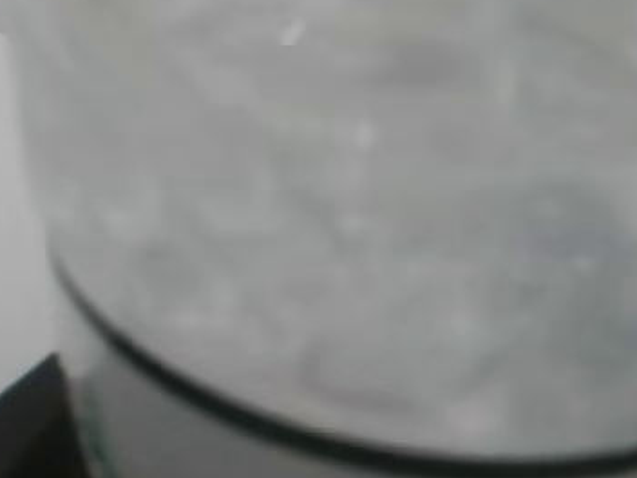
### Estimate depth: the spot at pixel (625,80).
It's about 297 mm away.

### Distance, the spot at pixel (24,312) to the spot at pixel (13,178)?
About 63 mm apart.

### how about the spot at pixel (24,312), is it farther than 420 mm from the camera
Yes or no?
No.

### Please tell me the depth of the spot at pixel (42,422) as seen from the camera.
That's 90 mm.

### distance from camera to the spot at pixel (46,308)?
The camera is 242 mm from the spot at pixel (46,308).

